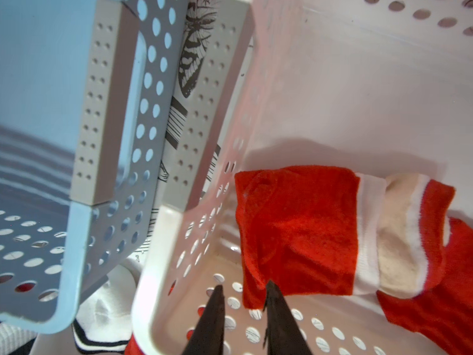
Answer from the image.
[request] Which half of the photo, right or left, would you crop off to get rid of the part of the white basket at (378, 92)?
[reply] right
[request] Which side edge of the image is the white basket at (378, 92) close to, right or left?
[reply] right
